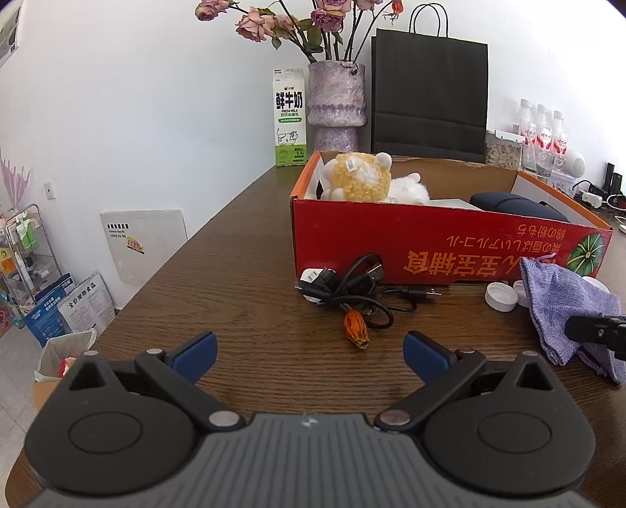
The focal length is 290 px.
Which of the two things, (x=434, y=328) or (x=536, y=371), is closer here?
(x=536, y=371)

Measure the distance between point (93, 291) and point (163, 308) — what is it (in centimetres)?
122.5

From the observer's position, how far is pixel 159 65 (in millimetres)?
638

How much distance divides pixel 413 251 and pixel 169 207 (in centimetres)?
87.6

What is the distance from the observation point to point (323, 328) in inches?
7.79

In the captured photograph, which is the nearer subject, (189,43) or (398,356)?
(398,356)

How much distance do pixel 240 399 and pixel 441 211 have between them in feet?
0.594

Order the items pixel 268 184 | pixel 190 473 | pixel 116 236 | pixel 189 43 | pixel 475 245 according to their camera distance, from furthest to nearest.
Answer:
pixel 116 236
pixel 189 43
pixel 268 184
pixel 475 245
pixel 190 473

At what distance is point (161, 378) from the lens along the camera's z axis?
7.4cm

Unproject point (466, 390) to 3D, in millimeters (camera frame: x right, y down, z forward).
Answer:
(48, 40, 75)

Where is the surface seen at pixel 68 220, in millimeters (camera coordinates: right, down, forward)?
(-1117, -188, 994)

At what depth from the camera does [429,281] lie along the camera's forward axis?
0.755ft

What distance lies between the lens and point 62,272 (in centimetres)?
118.2

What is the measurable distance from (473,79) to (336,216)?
1.808 feet

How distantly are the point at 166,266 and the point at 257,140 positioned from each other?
22.22 inches

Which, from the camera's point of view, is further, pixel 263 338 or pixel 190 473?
pixel 263 338

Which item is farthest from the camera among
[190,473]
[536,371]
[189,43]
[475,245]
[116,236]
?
[116,236]

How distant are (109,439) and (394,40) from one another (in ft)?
2.309

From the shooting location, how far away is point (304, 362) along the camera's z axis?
172mm

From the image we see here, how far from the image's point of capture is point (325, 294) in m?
0.193

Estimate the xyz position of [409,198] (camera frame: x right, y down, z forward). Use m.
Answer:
(0.103, -0.066, 0.289)

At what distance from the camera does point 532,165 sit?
1.628 ft

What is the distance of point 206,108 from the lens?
70.2 cm
